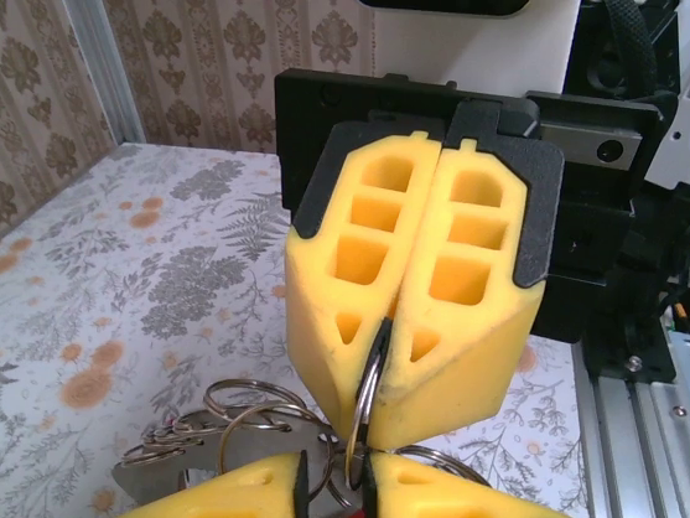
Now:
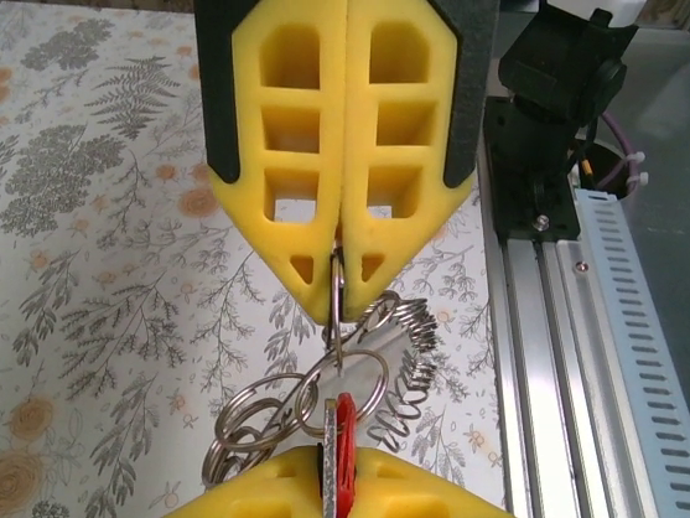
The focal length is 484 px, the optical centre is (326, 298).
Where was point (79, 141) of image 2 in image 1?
[210, 260]
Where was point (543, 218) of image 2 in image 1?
[635, 359]
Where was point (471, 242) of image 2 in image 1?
[561, 376]
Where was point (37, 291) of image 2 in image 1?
[166, 388]
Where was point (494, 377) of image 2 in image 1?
[588, 517]
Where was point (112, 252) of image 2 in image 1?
[230, 359]
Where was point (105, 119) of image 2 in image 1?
[233, 242]
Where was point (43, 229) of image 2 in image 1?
[175, 334]
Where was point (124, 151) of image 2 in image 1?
[246, 271]
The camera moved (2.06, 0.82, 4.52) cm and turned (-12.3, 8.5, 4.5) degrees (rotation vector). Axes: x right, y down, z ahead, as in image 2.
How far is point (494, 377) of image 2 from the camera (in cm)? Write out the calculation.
In image 1: (588, 517)
Lens distortion: small
With the camera's turn undone = (588, 517) rotated by (12.3, -8.5, -4.5) degrees = (499, 376)
Parallax in x = 499 − 494 = 5 px, too small to triangulate
Estimated depth ≈ 34.3 cm
